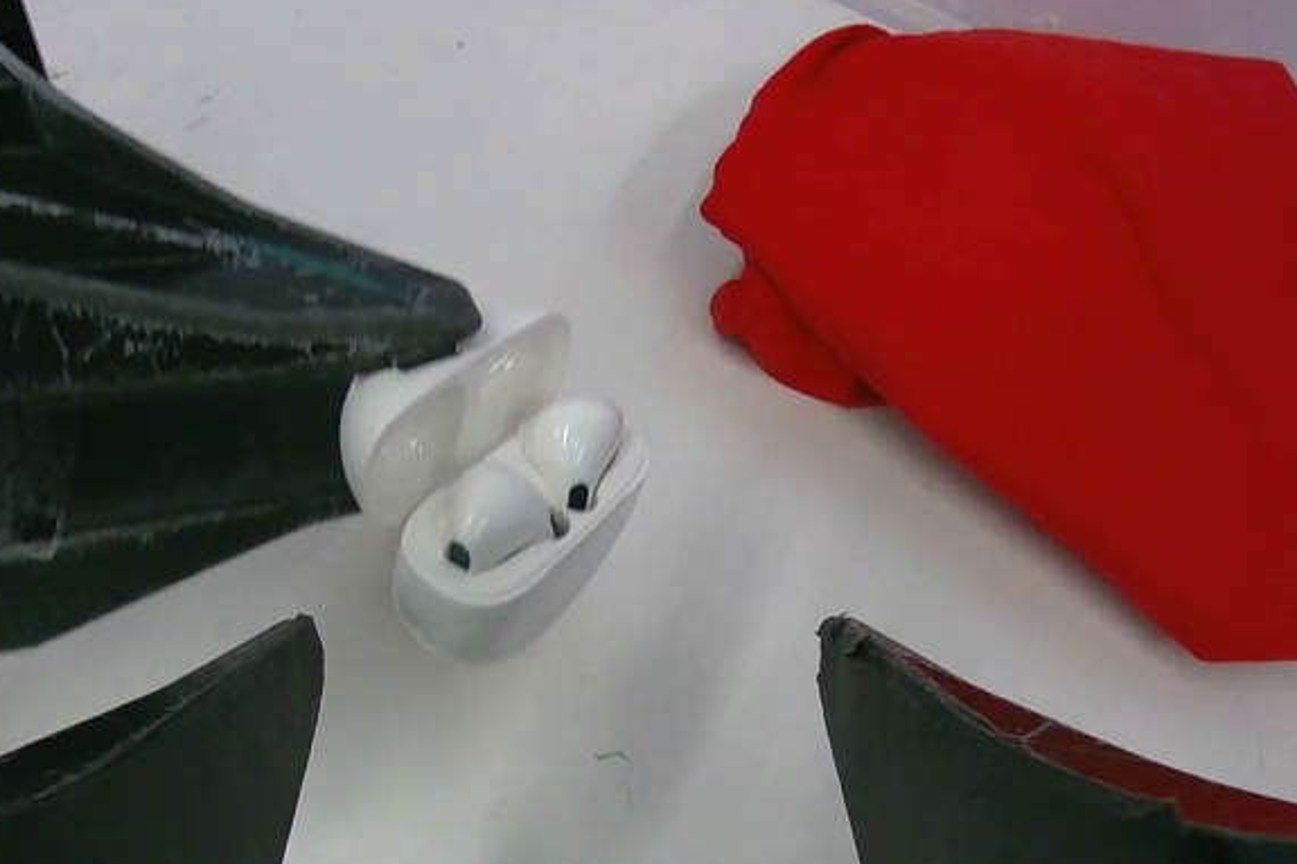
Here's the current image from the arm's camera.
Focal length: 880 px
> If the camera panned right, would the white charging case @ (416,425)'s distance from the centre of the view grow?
yes
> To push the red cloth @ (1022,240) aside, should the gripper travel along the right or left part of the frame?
right
